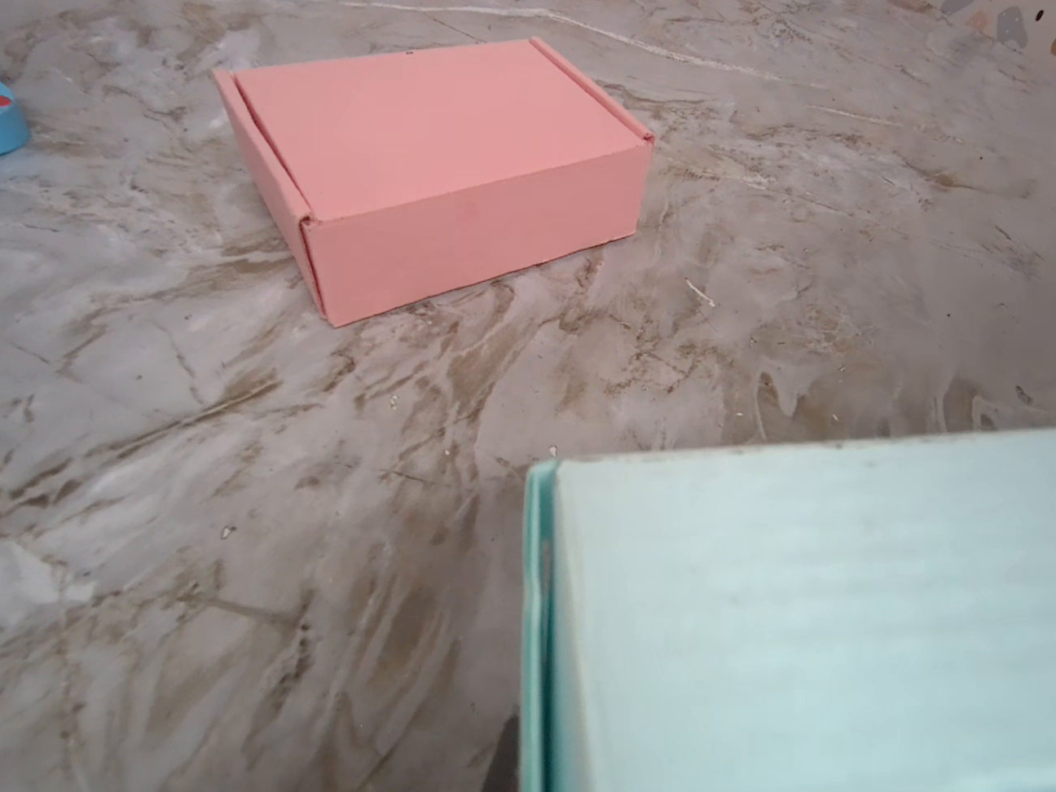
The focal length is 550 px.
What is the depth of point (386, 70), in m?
0.24
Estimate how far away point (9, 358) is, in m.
0.19
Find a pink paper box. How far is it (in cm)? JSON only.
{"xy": [442, 165], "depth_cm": 20.6}
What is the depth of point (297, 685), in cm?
14.3
